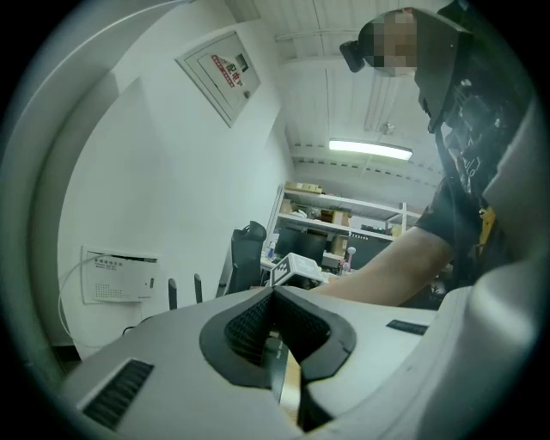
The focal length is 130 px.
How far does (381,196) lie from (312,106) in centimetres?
214.8

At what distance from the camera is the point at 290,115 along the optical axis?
1720 mm

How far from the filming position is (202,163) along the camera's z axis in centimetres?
57.5

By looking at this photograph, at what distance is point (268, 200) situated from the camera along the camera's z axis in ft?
6.206

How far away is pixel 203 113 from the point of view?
47.9 centimetres

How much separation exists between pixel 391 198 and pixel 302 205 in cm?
188.0

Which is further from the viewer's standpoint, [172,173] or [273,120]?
[273,120]

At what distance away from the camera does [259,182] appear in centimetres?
154.8

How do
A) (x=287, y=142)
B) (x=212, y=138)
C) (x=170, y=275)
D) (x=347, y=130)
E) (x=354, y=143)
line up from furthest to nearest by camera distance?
(x=287, y=142), (x=347, y=130), (x=354, y=143), (x=212, y=138), (x=170, y=275)

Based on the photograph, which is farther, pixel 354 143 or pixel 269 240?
pixel 269 240

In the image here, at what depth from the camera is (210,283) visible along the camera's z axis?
0.790 m

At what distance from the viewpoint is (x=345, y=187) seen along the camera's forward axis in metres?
2.513

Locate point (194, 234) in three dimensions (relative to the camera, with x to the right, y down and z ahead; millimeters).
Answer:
(-421, 76, 624)

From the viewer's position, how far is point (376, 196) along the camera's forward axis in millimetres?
2273

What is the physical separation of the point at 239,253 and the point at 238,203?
1.301 ft

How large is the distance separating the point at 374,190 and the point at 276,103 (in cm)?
239.2

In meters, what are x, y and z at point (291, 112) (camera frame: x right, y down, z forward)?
(0.272, -1.662, 1.650)
